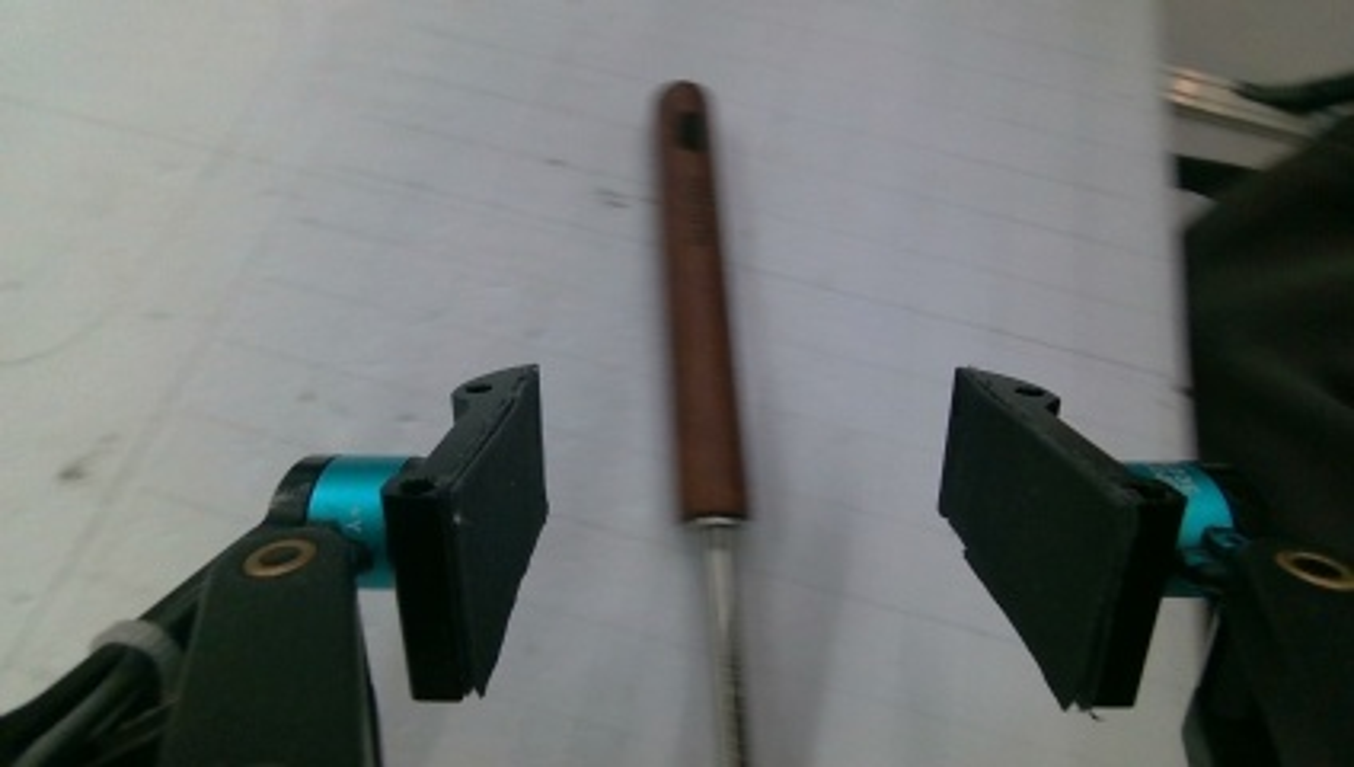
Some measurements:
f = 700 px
Side to side, the width of the wooden handle located at (697, 311) is about 1.4 centimeters.
The thin metal shaft located at (716, 532) lies at a distance from the wooden handle located at (697, 311) of about 5.4 centimeters.
